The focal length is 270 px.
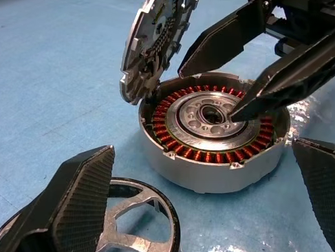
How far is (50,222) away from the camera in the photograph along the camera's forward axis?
64mm

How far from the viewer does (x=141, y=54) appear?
13.5 cm

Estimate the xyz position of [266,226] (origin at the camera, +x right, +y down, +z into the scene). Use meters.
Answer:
(0.051, 0.052, 0.139)

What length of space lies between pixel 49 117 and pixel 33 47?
0.14 meters

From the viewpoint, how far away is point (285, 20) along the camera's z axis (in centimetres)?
17.0

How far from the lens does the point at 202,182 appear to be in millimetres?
147

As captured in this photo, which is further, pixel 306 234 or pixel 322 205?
pixel 306 234

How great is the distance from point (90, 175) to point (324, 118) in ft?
0.65

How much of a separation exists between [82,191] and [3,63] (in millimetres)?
270

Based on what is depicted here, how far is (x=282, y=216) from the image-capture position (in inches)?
5.64

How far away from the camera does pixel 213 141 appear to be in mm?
156

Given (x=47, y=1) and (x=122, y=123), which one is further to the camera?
(x=47, y=1)

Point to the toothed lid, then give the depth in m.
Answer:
(163, 23), 0.146 m

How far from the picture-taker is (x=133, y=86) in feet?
0.47

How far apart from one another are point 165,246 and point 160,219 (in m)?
0.04

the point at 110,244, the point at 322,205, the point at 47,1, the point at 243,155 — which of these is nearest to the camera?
the point at 322,205

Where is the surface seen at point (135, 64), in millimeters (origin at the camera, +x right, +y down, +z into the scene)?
(-16, -30, 131)

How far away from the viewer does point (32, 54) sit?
303 millimetres
